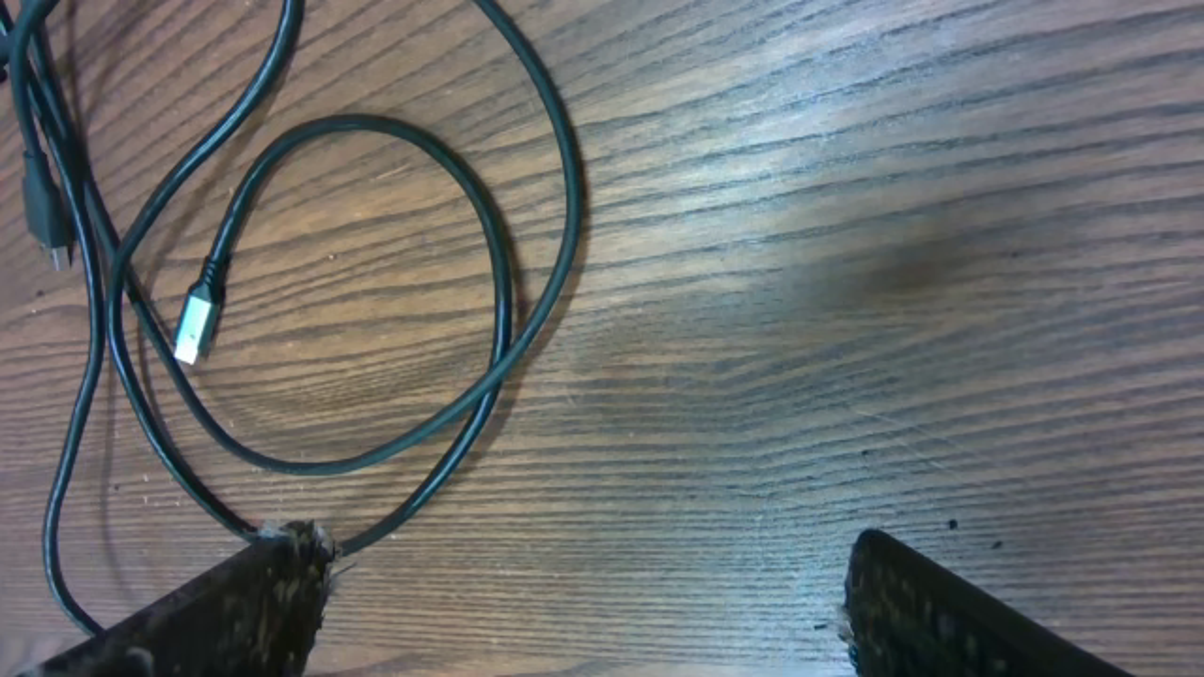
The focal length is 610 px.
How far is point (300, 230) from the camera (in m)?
0.20
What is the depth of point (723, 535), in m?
0.17
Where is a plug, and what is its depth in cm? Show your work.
Pixel: (44, 198)
Edges: (29, 154), (60, 270)
Size in pixels = sqrt((60 - 29)^2 + (270 - 154)^2) = 120 px
Actual size ≈ 4.9 cm
Distance = focal length * actual size / size in pixels = 610 * 4.9 / 120 = 24.9 cm
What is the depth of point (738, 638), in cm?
17.6
